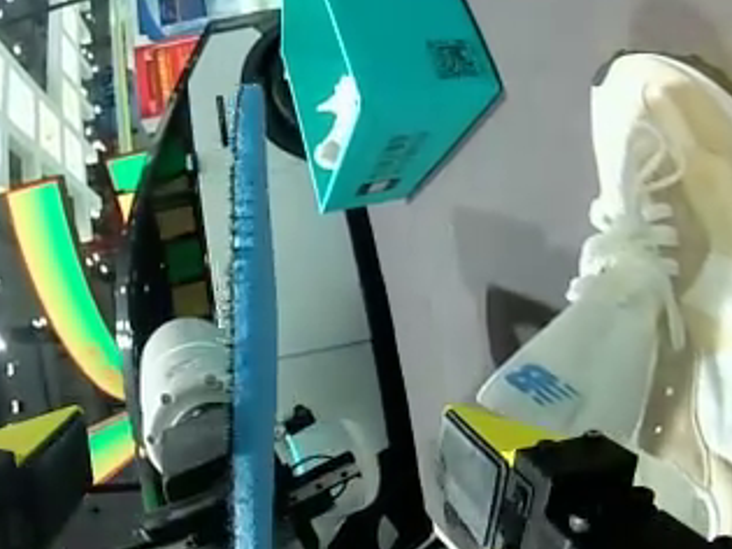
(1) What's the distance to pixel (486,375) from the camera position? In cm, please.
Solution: The depth is 59.8 centimetres.
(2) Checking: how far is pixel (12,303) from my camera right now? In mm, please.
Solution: That's 5610 millimetres.
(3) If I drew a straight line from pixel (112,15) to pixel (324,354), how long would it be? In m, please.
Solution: ~6.853 metres
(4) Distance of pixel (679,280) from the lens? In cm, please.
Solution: It's 18.0 centimetres away.
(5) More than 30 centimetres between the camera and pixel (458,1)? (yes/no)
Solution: Yes
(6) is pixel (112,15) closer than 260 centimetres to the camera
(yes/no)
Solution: No
